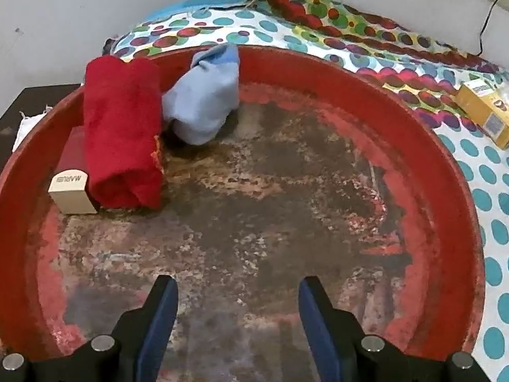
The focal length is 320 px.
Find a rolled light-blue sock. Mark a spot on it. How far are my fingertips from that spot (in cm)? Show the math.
Where the fingertips would meet: pixel (236, 280), depth ≈ 13.1 cm
Rolled light-blue sock: pixel (204, 101), depth ≈ 20.7 cm
Forward = object depth - fingertip depth = 20.7 - 13.1 = 7.6 cm
Right of the fingertips ≈ -2.2 cm
Down from the fingertips ≈ -10.1 cm
Total distance = √(forward² + right² + down²) = √(7.6² + (-2.2)² + (-10.1)²) = 12.8 cm
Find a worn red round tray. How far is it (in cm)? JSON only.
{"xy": [448, 173], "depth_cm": 18.6}
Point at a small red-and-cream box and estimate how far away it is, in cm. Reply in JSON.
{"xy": [71, 185], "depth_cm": 18.0}
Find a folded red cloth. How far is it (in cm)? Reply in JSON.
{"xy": [122, 137], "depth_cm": 17.5}
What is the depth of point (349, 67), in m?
0.31
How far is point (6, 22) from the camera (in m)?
0.43
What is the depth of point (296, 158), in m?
0.23
